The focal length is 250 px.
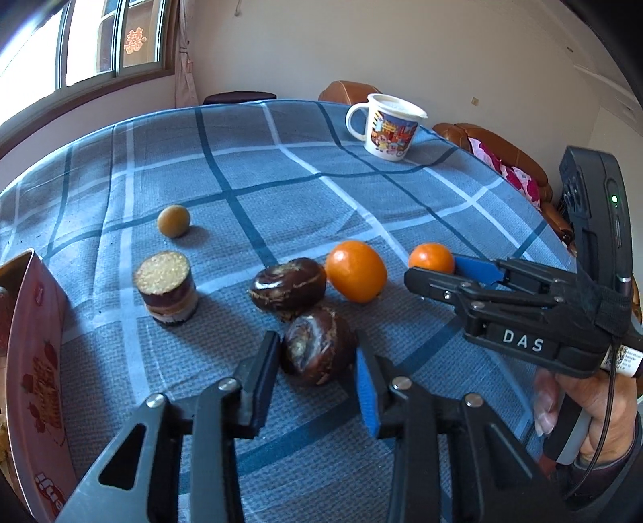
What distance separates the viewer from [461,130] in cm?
179.6

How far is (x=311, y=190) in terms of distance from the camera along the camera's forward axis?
0.801 feet

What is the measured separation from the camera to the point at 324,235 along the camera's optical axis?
7.86 inches

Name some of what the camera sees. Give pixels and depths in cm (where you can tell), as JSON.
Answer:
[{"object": "open tin box", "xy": [36, 362]}, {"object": "small yellow-brown fruit", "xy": [173, 220], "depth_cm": 16.3}, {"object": "dark brown water chestnut", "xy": [317, 350]}, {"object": "orange", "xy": [355, 275], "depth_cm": 14.3}]

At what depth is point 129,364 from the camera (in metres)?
0.102

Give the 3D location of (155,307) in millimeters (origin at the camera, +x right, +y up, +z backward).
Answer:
(-86, -18, -112)

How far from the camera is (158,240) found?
0.169 metres

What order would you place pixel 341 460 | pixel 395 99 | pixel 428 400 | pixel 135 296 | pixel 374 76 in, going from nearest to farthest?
pixel 428 400 < pixel 341 460 < pixel 135 296 < pixel 395 99 < pixel 374 76

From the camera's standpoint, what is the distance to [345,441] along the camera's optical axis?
0.329ft

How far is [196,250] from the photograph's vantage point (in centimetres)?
16.7

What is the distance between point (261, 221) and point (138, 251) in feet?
0.351

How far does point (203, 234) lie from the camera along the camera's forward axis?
17.8 centimetres

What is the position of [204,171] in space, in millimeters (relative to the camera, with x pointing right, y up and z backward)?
(-126, 119, -244)

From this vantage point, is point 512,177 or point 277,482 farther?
point 512,177

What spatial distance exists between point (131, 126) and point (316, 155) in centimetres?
27.8

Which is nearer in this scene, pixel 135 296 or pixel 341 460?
pixel 341 460

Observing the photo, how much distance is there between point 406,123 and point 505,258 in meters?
0.238

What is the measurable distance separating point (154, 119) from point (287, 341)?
35.0 cm
